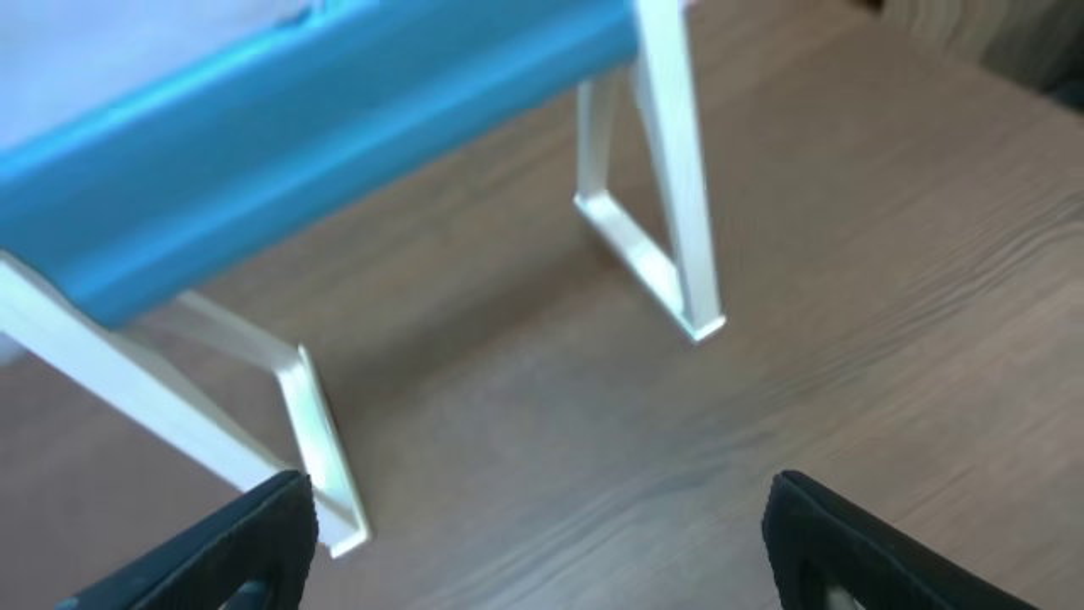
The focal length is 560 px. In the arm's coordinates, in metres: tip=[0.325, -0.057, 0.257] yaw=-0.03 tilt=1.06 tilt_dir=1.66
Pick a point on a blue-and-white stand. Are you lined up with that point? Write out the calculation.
Blue-and-white stand: at (305, 117)
Spot straight below the gripper: (632, 599)
Offset right in the picture ≈ -0.094 m
Offset up in the picture ≈ 0.139 m
Picture right, in the arm's axes = (cos(yaw), sin(yaw)) = (cos(-0.03), sin(-0.03)) = (1.000, -0.030)
Picture up, in the arm's axes = (-sin(yaw), cos(yaw)) = (0.030, 1.000)
Move = offset right × picture right + offset up × picture up = -0.094 × (1.000, -0.030) + 0.139 × (0.030, 1.000) = (-0.090, 0.142) m
Goal = tip + move = (0.325, -0.057) + (-0.090, 0.142) = (0.235, 0.085) m
Length of the move = √((-0.090)² + 0.142²) = 0.168 m
Lined up (within 0.02 m)? 0.168 ≥ 0.02, so no
